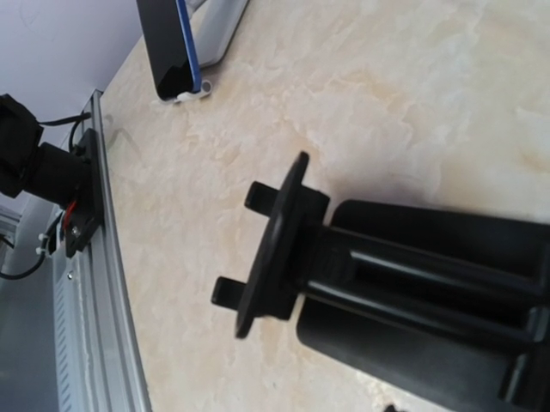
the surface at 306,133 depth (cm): 25.3
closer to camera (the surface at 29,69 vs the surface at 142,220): surface at 142,220
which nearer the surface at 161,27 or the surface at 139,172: surface at 161,27
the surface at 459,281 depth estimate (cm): 12.5
